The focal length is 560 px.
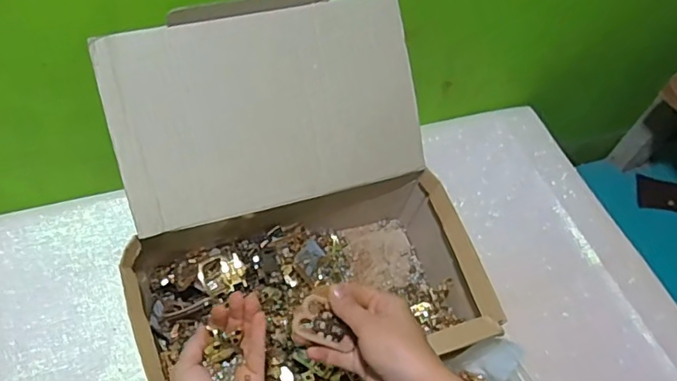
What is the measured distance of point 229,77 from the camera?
0.567 metres

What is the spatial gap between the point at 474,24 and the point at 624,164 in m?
0.477

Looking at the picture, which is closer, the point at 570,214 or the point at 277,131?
the point at 277,131

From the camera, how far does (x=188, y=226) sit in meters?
0.541

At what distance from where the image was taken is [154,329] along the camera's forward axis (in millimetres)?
551

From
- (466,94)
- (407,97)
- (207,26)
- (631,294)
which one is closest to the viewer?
(207,26)

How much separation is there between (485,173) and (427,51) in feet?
0.618

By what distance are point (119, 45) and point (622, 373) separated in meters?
0.631

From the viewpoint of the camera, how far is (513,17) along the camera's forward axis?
0.723 metres

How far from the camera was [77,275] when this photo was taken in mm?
599

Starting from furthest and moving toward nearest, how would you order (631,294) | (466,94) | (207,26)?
(466,94)
(631,294)
(207,26)

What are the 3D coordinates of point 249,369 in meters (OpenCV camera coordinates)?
(-0.072, 0.142, 0.428)

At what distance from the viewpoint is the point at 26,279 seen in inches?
23.08

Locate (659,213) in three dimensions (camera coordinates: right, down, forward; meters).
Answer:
(0.528, 0.042, 0.981)

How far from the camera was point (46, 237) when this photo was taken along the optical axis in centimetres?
62.2

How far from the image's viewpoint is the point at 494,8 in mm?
697

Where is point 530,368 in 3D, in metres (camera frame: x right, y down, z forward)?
(0.218, 0.205, 0.650)

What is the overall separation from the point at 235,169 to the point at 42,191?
24.2 centimetres

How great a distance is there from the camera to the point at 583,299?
683 millimetres

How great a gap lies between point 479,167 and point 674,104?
11.30 inches

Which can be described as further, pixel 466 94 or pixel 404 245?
pixel 466 94

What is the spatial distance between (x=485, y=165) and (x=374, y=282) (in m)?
0.251

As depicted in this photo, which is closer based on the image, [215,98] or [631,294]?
[215,98]
